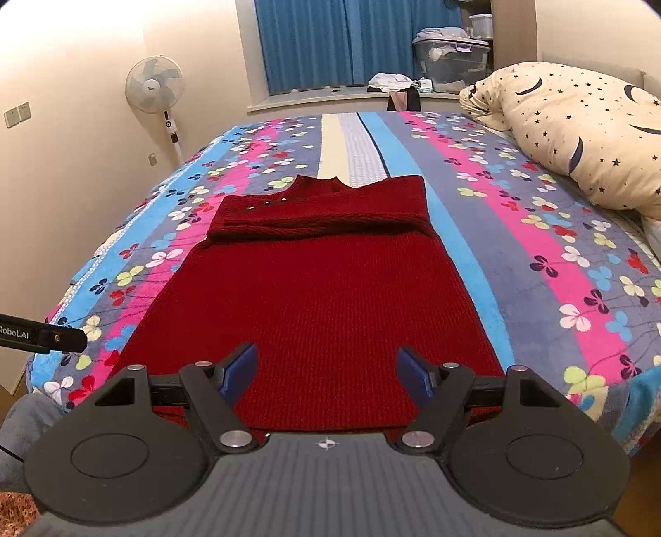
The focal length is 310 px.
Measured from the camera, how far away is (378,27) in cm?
201.7

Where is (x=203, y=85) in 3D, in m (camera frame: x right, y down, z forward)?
(-0.911, -1.413, 1.841)

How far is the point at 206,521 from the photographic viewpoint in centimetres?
3.4

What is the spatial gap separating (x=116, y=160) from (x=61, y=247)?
73.1cm

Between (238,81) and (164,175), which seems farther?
(164,175)

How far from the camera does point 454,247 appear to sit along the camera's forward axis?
1.762 ft

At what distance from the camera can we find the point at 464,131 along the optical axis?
1220 mm

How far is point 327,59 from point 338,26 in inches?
13.52

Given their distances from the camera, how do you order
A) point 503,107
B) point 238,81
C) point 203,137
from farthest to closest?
point 203,137, point 238,81, point 503,107

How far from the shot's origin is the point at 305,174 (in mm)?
886

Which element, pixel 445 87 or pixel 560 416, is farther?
pixel 445 87

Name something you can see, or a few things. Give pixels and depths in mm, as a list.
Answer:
- standing fan [155, 89]: 1564 mm
- plastic box [452, 58]: 1736 mm
- striped flowered bedspread [537, 256]: 498 mm
- dark red knitted sweater [322, 297]: 457 mm

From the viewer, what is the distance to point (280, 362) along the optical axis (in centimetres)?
37.5

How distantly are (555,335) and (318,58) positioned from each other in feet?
9.209

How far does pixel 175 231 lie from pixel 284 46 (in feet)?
8.011

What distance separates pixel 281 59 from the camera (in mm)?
2270

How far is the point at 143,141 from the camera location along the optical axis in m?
1.842

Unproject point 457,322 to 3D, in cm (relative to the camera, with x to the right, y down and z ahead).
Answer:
(17.5, 6.2, 38.4)
